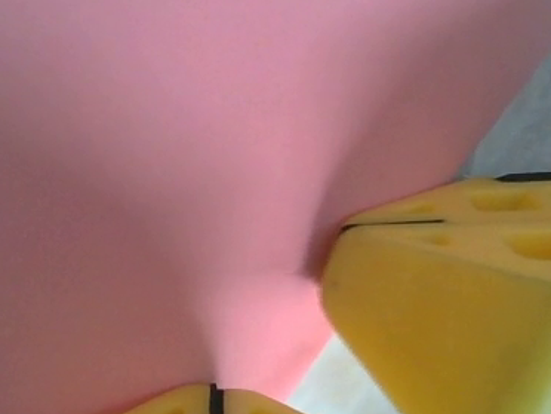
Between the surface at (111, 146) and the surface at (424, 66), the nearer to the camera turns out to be the surface at (111, 146).
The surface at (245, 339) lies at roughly four inches from the camera.
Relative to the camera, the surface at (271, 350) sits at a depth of four inches.
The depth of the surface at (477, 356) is three inches.
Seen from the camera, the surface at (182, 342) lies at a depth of three inches.
